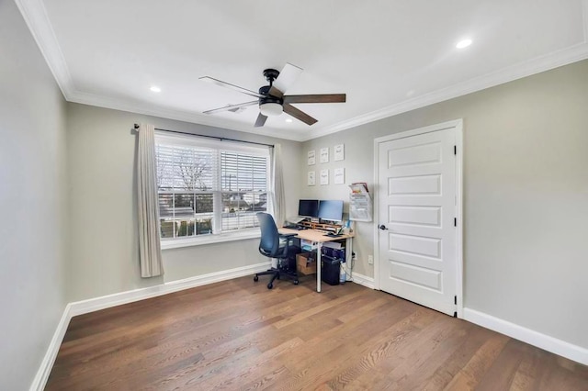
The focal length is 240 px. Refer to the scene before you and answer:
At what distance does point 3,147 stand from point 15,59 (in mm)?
557

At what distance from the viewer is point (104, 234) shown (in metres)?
2.88

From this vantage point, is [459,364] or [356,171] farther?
[356,171]

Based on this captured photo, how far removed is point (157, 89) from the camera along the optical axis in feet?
8.70

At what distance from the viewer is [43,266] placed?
6.04 ft

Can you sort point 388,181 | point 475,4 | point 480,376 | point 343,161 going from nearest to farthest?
point 475,4 → point 480,376 → point 388,181 → point 343,161

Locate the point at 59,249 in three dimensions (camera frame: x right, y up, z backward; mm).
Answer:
(-2251, -516, -2293)

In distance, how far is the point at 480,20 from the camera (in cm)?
159

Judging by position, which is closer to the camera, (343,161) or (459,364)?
(459,364)

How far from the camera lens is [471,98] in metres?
2.52

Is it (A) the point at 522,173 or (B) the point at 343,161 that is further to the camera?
(B) the point at 343,161

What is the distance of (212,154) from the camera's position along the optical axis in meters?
3.78

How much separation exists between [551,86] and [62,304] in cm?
503

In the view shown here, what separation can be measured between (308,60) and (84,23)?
5.30ft

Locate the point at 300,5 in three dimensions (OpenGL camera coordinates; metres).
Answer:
(0.04, 1.17, -1.48)

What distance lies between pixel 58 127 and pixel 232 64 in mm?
1798

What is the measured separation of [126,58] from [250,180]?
2.41m

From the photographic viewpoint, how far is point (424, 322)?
8.36 feet

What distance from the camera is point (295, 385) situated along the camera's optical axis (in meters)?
1.71

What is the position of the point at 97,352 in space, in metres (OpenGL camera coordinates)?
(-1.69, -1.36, -2.06)

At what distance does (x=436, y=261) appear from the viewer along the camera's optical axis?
2795 millimetres

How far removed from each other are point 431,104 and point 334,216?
198 centimetres

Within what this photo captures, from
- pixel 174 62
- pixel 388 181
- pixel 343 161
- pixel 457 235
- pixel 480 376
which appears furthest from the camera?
pixel 343 161
